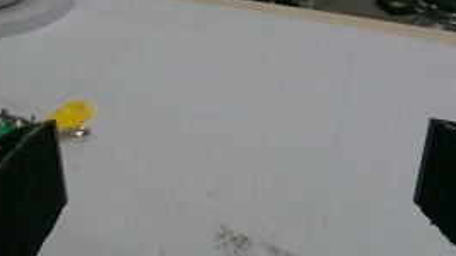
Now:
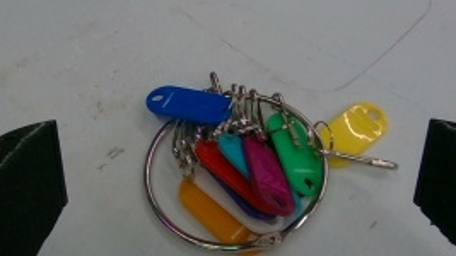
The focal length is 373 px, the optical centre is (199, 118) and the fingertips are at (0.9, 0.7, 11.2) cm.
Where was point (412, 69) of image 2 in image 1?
[114, 77]
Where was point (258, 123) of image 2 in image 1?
out of view
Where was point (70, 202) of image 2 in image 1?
out of view
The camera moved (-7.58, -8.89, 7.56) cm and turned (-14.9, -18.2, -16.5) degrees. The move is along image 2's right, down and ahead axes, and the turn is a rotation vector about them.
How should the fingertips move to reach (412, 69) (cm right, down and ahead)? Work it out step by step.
In image 1: (114, 77)
Lens distortion: small
Without the rotation = (114, 77) rotated by (14.9, 18.2, 16.5) degrees = (262, -31)
Shift in x = 262 − 412 = -150 px
Pixels from centre = 262 − 199 = 63 px
Depth = (focal length × move right − pixels from centre × move ahead) ÷ shift = (373 × (-7.58) − 63 × 7.56) ÷ (-150) = (-2827.34 − 476.28) ÷ (-150) = -3303.62 ÷ (-150) = 22.0 cm
Right of the camera = (x − centre x) × depth ÷ focal length = (412 − 199) × 22.0 ÷ 373 = 12.6 cm
Down from the camera = (y − centre y) × depth ÷ focal length = (69 − 118) × 22.0 ÷ 373 = -2.9 cm
Offset = (right, down, depth) − fingertips = (12.6, -2.9, 22.0) − (0.9, 0.7, 11.2) = (11.7, -3.6, 10.8) cm
If I closed now, would that point be between the fingertips? no
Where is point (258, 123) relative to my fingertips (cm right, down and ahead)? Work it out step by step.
In image 1: out of view, so can't triangulate
Estimated depth ≈ 18.1 cm
Right of the camera = (x − centre x) × depth ÷ focal length = (258 − 199) × 18.1 ÷ 373 = 2.9 cm
Down from the camera = (y − centre y) × depth ÷ focal length = (123 − 118) × 18.1 ÷ 373 = 0.2 cm
Offset = (right, down, depth) − fingertips = (2.9, 0.2, 18.1) − (0.9, 0.7, 11.2) = (2.0, -0.5, 6.9) cm
If I closed now, would that point be between the fingertips? no
